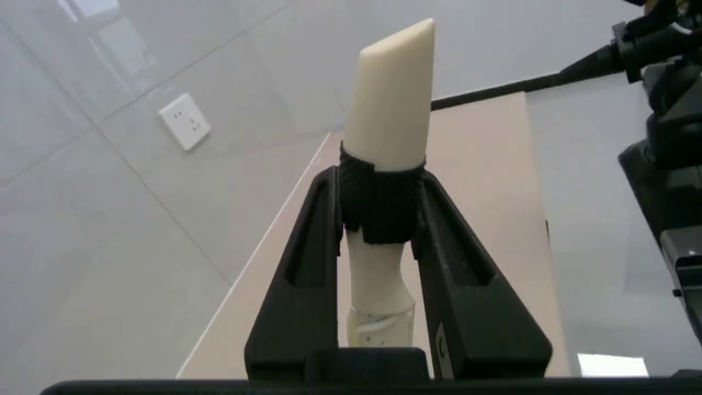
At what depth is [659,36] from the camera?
1.491 ft

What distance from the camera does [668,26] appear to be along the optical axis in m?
0.45

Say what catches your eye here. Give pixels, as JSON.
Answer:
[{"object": "handle", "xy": [392, 121]}]

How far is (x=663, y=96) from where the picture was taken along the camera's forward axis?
0.49 metres

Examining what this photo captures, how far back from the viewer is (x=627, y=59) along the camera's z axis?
0.47 metres

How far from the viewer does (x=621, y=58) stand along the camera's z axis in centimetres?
47.0
